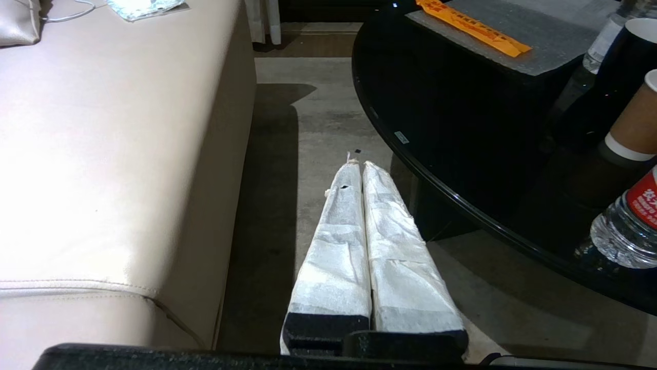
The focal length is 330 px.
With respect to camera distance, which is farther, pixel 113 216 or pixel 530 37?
pixel 530 37

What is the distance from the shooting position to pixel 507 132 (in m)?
0.47

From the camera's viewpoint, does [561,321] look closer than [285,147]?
Yes

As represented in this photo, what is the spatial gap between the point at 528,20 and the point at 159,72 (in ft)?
2.46

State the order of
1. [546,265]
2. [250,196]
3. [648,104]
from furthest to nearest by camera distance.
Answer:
1. [250,196]
2. [648,104]
3. [546,265]

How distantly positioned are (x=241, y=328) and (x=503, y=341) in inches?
21.81

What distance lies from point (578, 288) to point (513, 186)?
1.845 ft

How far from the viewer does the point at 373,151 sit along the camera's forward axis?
1.05m

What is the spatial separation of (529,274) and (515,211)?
0.52m

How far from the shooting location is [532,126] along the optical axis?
481 millimetres

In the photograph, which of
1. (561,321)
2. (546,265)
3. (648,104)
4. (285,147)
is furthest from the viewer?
(285,147)

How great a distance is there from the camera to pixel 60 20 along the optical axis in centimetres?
64.9

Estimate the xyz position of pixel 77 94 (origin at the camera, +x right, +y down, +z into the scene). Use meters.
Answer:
(-0.379, -0.147, 0.501)

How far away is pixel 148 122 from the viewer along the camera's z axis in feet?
1.53

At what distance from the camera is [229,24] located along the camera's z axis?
2.227 ft

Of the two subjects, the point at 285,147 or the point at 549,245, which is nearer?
the point at 549,245

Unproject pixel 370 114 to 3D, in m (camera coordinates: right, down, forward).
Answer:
(0.064, -0.114, 0.497)

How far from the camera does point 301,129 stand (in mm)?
1122

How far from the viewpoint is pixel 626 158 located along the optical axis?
1.428 feet

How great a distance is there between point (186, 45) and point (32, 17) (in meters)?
0.30

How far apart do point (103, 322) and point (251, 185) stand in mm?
669

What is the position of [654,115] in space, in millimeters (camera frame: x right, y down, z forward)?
(384, -88, 388)

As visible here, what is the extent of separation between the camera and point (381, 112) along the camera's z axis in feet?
1.62
